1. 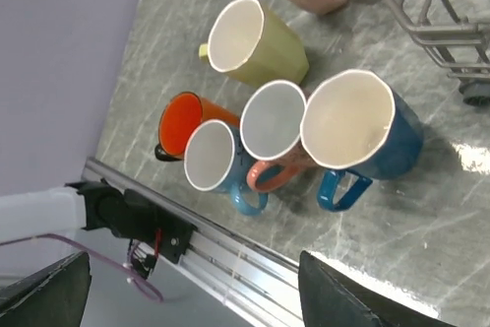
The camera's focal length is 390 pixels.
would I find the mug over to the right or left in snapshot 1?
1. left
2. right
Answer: 2
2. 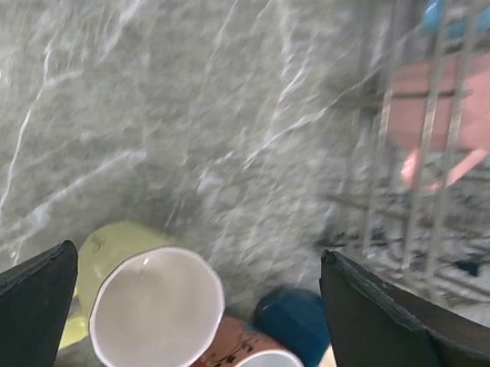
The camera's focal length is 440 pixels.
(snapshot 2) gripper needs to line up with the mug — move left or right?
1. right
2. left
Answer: 2
